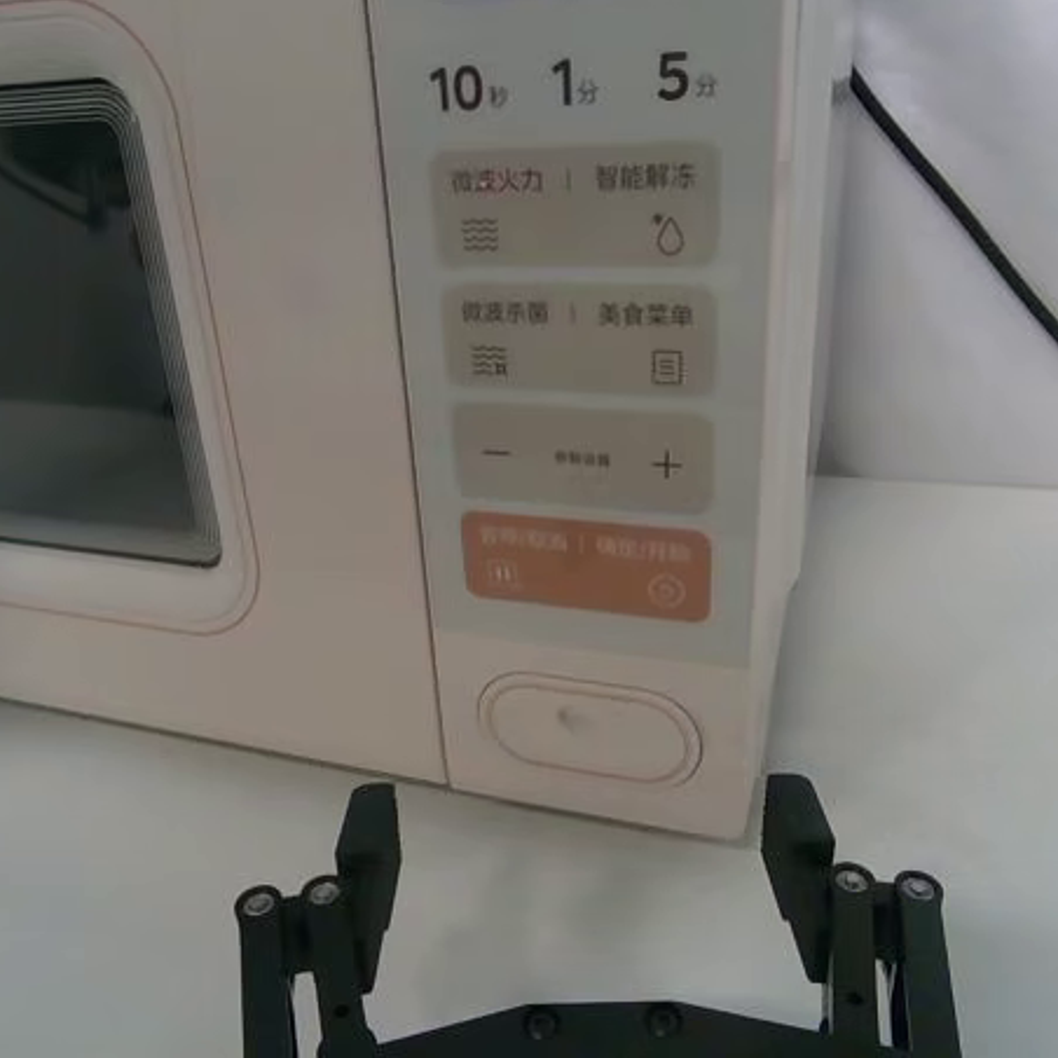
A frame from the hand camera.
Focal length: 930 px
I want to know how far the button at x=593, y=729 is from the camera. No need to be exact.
0.23 meters
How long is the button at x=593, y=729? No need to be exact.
0.06 meters
